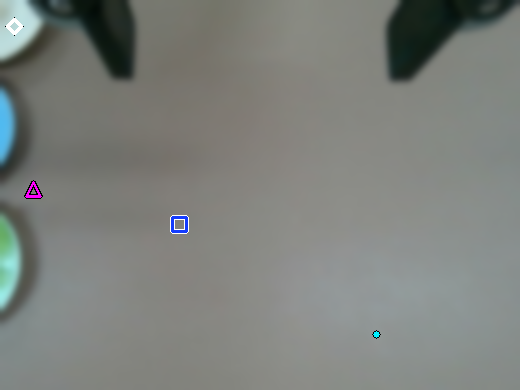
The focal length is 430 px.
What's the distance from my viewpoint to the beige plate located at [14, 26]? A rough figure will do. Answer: Roughly 64 cm.
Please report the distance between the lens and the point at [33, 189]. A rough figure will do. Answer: Roughly 62 cm.
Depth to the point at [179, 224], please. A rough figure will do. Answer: Roughly 63 cm.
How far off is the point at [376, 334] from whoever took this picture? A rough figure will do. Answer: Roughly 62 cm.
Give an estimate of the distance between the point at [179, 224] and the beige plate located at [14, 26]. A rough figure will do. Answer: Roughly 40 cm.
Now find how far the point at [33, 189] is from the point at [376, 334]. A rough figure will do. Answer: Roughly 55 cm.
